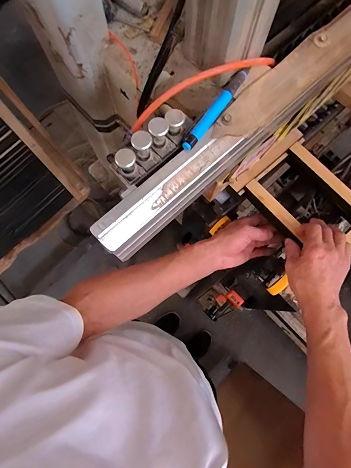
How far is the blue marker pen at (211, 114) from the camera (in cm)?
28.6
